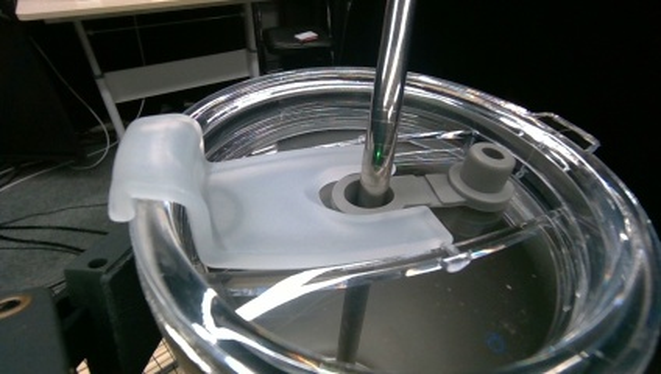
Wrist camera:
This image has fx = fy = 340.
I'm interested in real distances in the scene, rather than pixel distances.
Say how far pixel (83, 212) is from pixel (134, 66). Answer: That's roughly 75 centimetres.
Does pixel (315, 41) lie beyond 400 centimetres of the camera? Answer yes or no. Answer: No
How far does pixel (226, 41) lie from the point of view of this shot? Answer: I'd estimate 185 centimetres.
How far does pixel (41, 95) lie from the point of view of this shot? Answer: Looks like 129 centimetres.
camera to pixel (83, 212) longer than camera to pixel (278, 45)? Answer yes or no. Answer: No
